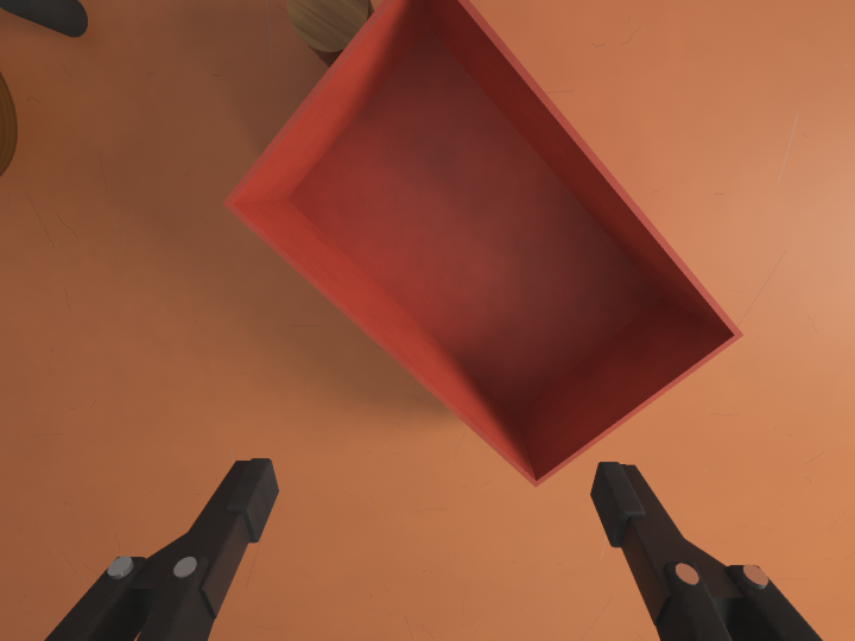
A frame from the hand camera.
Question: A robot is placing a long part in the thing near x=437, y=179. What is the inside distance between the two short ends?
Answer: 171 millimeters

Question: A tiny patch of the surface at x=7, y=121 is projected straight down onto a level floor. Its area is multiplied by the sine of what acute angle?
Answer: 1°

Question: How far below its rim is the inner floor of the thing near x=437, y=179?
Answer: 56 millimeters

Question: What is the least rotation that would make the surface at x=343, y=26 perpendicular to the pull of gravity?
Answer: 0°

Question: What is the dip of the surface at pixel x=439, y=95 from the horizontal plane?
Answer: 0°

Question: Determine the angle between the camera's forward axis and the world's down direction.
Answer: 19°

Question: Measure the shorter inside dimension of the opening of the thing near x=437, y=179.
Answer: 101 millimeters

